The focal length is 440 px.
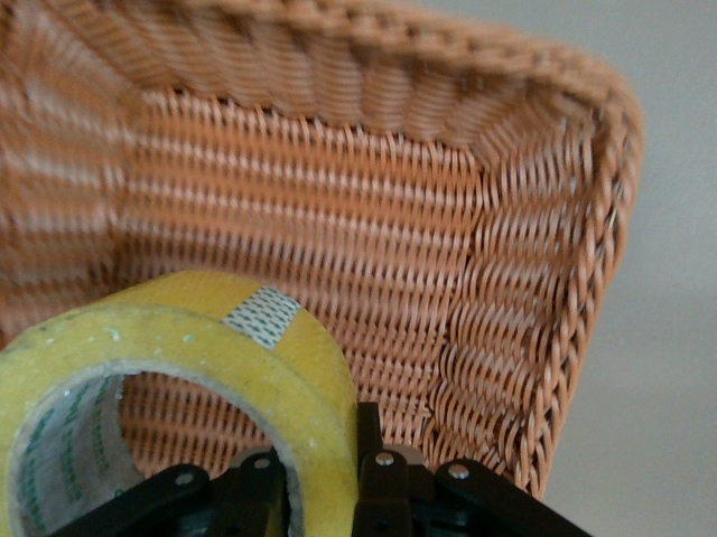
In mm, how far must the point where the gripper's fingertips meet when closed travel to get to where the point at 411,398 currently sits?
72

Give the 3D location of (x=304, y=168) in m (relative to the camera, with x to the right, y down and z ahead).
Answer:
(-0.027, -0.048, 0.205)

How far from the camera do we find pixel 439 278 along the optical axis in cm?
21.6

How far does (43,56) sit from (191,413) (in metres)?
0.169

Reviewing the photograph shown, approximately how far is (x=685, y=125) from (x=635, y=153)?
0.098 m

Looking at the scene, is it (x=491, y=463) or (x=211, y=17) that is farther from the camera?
(x=491, y=463)

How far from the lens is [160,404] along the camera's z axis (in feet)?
0.721

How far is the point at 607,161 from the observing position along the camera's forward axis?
15.5 cm

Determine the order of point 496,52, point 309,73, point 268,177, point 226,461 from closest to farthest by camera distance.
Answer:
point 496,52 → point 309,73 → point 268,177 → point 226,461

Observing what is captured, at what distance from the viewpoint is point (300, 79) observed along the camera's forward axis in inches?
7.23

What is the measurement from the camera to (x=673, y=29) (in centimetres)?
21.1

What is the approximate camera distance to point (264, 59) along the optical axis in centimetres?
17.7

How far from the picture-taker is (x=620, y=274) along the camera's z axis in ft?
0.748

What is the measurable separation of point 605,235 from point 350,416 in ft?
0.363

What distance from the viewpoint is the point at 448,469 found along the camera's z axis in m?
0.111

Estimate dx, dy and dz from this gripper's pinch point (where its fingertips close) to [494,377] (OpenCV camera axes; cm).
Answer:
(6.9, -1.3, 2.4)

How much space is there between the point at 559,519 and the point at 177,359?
9.4 centimetres

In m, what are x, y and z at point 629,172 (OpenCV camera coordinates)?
(0.096, -0.035, 0.154)

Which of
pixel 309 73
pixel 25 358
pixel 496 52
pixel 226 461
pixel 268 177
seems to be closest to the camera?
pixel 25 358

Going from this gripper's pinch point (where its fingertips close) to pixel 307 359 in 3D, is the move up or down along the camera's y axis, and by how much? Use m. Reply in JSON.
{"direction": "up", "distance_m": 0.035}

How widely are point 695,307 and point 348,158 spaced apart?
0.203m

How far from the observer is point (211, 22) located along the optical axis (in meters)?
0.161

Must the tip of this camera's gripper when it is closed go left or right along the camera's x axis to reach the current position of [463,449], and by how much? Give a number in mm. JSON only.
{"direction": "right", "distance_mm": 58}

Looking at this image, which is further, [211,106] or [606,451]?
[606,451]

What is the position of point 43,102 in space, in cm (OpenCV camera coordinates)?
(-12.3, -6.5, 16.6)

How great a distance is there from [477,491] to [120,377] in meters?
0.132

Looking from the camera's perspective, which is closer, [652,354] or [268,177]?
[268,177]
